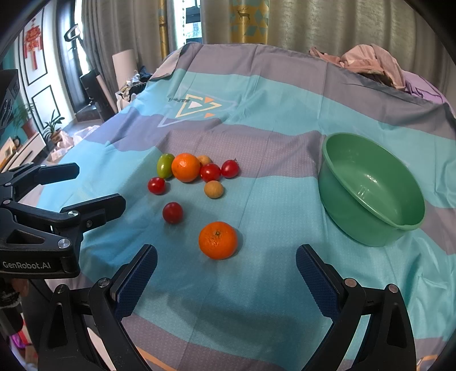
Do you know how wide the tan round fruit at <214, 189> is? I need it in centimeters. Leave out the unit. 2.7
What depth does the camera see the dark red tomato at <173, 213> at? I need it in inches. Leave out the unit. 8.4
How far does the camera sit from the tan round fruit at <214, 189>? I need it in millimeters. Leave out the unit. 240
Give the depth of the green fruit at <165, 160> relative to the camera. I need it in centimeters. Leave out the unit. 26.7
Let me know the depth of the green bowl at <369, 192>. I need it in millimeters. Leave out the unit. 250
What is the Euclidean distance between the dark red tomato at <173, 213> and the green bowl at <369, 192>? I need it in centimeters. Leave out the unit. 33.9
